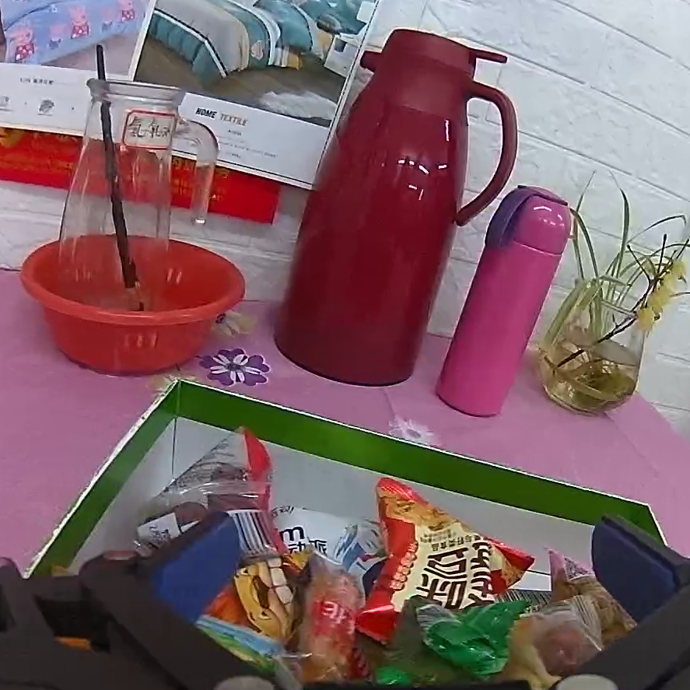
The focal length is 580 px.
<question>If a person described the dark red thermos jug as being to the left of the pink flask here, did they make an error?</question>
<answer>no</answer>
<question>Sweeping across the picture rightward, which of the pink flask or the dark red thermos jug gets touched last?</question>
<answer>the pink flask</answer>
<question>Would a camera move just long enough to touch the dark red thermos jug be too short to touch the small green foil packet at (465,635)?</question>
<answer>no</answer>
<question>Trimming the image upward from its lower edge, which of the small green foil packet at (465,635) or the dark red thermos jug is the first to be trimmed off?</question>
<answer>the small green foil packet</answer>
